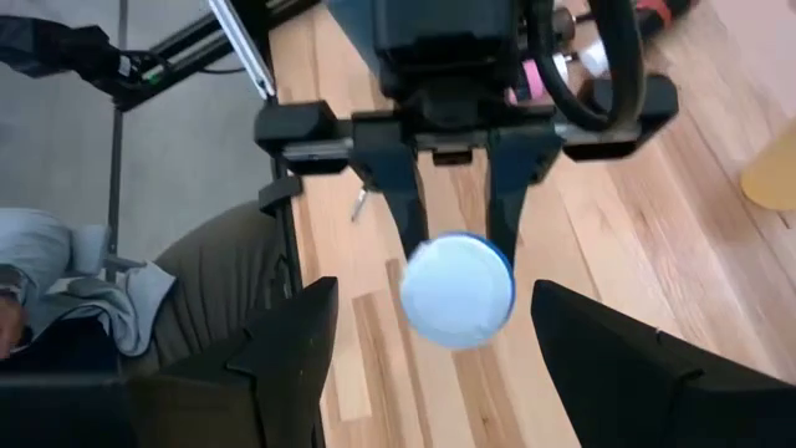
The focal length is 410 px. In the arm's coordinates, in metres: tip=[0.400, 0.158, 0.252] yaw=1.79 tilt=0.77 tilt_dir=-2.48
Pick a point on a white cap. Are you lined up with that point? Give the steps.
White cap: pixel (457, 285)
Going straight down, the gripper lands at: (436, 293)
Offset right in the picture: about 0.008 m
Offset up in the picture: about 0.000 m
Picture right, in the arm's axes = (cos(yaw), sin(yaw)) = (cos(1.79), sin(1.79)) = (-0.217, 0.976)
Picture up, in the arm's axes = (-sin(yaw), cos(yaw)) = (-0.976, -0.217)
Move = offset right * picture right + offset up * picture up = 0.008 * (-0.217, 0.976) + 0.000 * (-0.976, -0.217) = (-0.002, 0.008) m
New position = tip + move = (0.400, 0.158) + (-0.002, 0.008) = (0.398, 0.166) m
Length of the move = sqrt((-0.002)^2 + 0.008^2) = 0.008 m
Lined up (within 0.02 m)? 0.008 < 0.02, so yes
